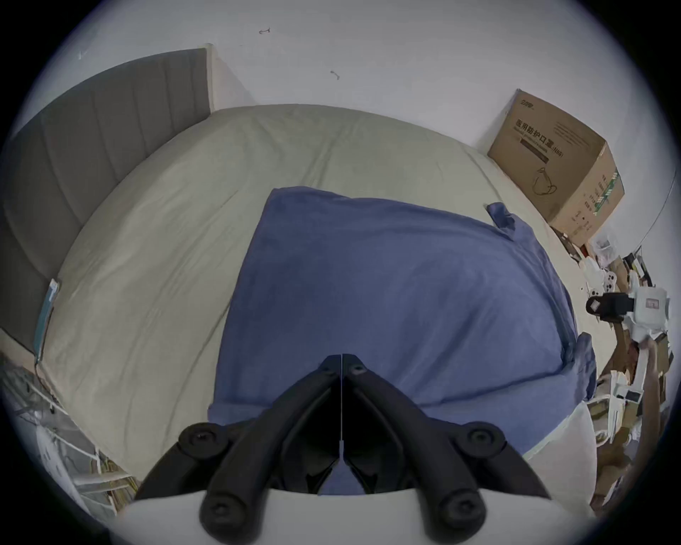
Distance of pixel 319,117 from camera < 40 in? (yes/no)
Yes
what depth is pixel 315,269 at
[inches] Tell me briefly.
Maybe 8.4 in.
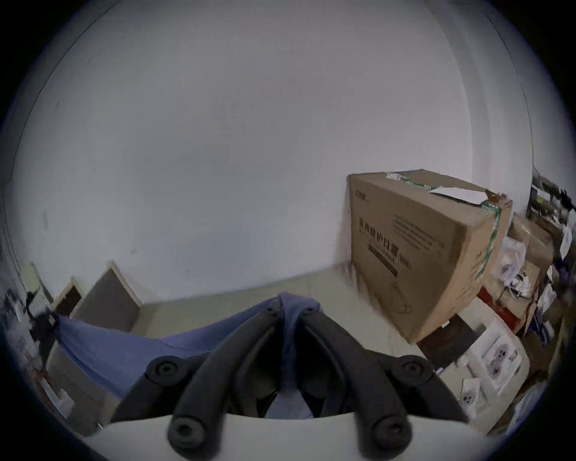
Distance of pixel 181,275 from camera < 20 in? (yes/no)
No
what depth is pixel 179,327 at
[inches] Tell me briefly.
Maybe 27.3 in.
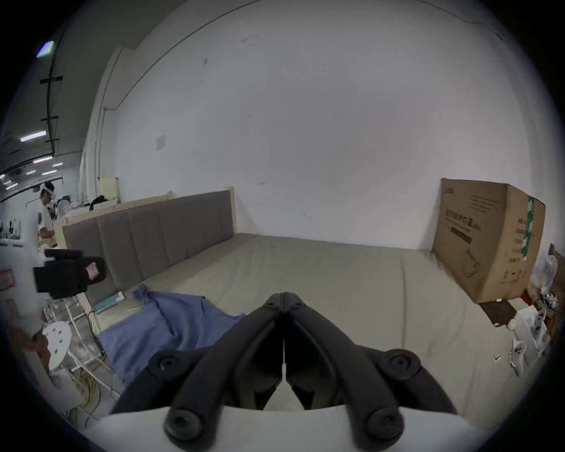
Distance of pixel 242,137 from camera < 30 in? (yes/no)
No
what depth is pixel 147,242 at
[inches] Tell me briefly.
Maybe 24.6 in.
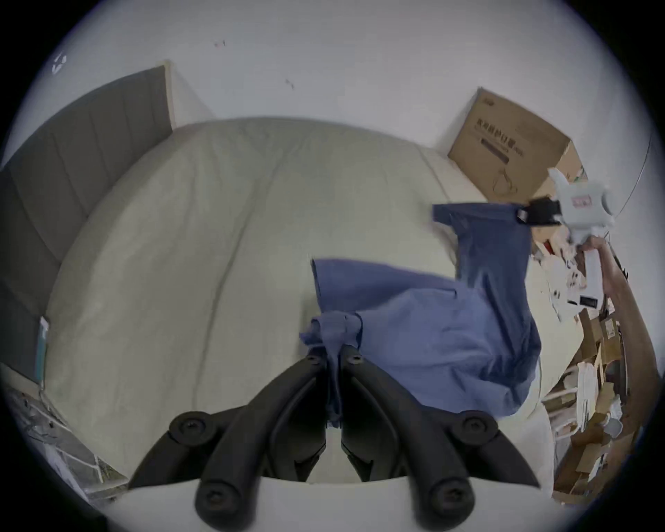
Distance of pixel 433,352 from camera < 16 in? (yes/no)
Yes
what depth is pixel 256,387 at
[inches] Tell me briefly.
Maybe 7.2 in.
